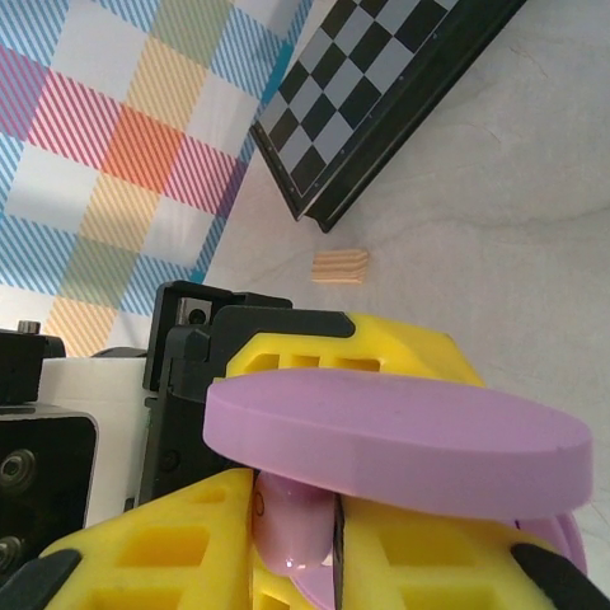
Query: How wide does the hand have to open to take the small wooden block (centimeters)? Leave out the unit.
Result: 3.3
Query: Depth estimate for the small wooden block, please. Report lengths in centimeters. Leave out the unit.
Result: 47.6
